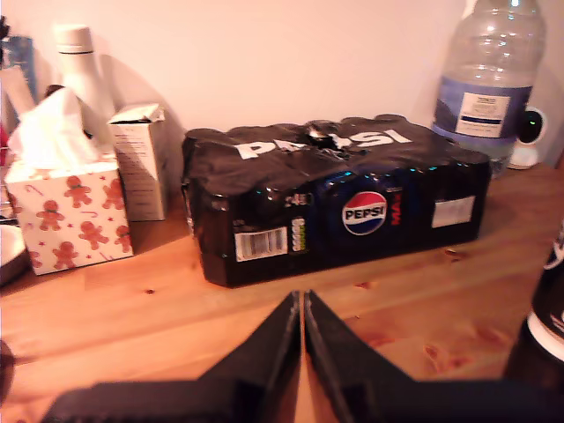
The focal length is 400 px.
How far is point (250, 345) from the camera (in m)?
0.082
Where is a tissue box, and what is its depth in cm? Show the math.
Pixel: (69, 211)
Edge pixels: (61, 170), (80, 265)
Apparent size = √((80 - 61)² + (265 - 170)²) = 97 px
Actual size ≈ 12.2 cm
Depth = focal length · actual size / apparent size = 400 · 12.2 / 97 = 50.3 cm
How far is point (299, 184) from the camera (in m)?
0.446
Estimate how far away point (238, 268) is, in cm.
45.7
